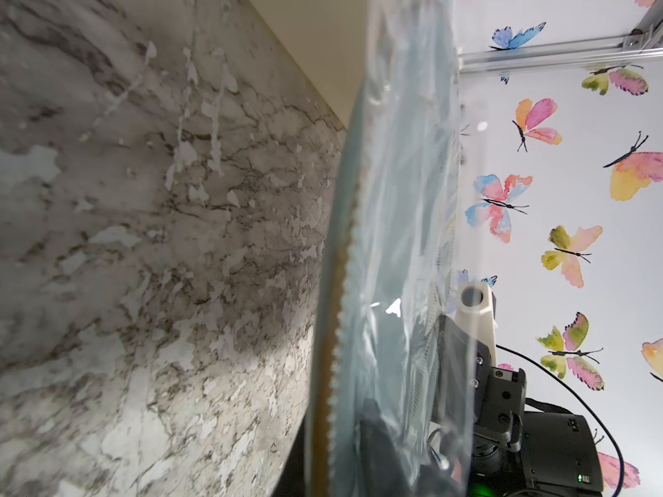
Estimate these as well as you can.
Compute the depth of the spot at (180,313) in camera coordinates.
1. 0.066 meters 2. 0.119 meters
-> 2
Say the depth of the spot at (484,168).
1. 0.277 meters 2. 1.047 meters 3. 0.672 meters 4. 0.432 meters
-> 3
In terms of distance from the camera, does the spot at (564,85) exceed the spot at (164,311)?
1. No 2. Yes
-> 2
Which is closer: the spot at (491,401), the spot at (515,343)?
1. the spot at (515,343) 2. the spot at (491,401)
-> 2
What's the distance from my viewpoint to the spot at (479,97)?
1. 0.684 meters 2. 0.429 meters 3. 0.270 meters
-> 1
